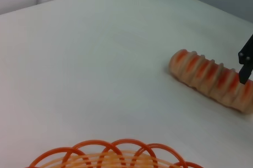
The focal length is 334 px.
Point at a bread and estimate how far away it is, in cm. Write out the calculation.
Location: (214, 79)
Edges: (209, 97), (224, 67)
Span in the image = sqrt((224 - 209)^2 + (97 - 67)^2) = 34 px
Actual span: about 4.8 cm
Depth = focal length * actual span / span in the image = 334 * 4.8 / 34 = 47.2 cm
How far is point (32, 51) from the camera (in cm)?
44.4
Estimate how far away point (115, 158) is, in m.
0.315
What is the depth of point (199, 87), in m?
0.461
